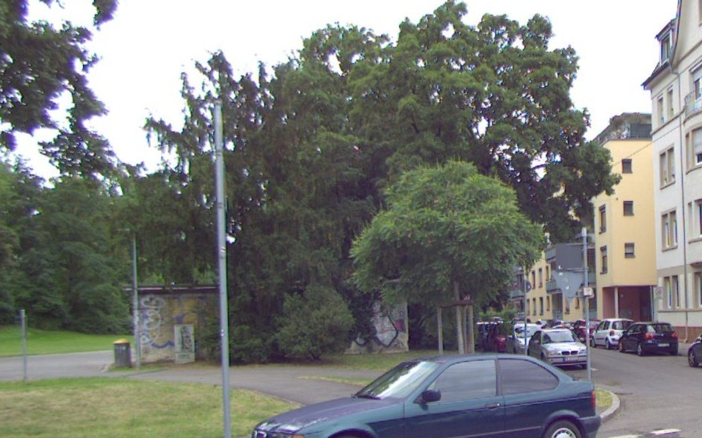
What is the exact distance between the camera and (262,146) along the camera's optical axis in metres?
23.9

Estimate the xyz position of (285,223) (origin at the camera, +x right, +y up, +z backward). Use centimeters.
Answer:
(-208, -20, -2497)

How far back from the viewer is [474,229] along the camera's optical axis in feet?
46.2

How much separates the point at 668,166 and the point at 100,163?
32.4 meters

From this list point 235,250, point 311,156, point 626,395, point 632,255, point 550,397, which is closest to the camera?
point 550,397

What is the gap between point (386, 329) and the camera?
88.7 ft

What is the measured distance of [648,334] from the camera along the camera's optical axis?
30.1 m

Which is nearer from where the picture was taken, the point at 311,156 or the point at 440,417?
the point at 440,417

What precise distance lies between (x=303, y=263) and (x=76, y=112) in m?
11.7

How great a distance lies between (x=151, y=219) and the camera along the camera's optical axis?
72.8 ft

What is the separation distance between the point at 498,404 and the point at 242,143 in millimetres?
18619

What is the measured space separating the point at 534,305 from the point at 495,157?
47.1 m

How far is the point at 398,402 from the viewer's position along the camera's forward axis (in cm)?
744

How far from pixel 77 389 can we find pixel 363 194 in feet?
69.0

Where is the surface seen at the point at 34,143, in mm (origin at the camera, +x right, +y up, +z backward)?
(-4964, 1097, -13020)

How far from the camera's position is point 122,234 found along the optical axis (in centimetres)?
2124

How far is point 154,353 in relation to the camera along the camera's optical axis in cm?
2489

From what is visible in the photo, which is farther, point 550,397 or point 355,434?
point 550,397

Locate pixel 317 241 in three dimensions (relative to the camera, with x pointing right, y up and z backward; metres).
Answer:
(-0.91, -0.65, -21.58)

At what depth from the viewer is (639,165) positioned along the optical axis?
158 ft

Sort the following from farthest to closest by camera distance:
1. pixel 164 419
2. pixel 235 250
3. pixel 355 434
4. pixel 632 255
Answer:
pixel 632 255, pixel 235 250, pixel 164 419, pixel 355 434

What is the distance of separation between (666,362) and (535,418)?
16.6 m

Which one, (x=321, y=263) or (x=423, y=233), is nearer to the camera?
(x=423, y=233)
